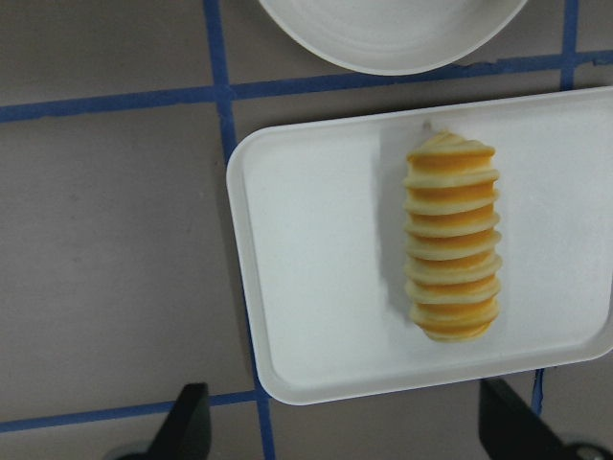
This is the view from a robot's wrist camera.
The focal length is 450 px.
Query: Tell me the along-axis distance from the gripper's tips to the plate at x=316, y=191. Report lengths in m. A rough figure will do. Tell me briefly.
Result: About 0.17 m, forward only.
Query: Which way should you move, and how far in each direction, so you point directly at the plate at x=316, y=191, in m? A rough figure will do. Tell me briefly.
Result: About 0.01 m to the left and 0.07 m up.
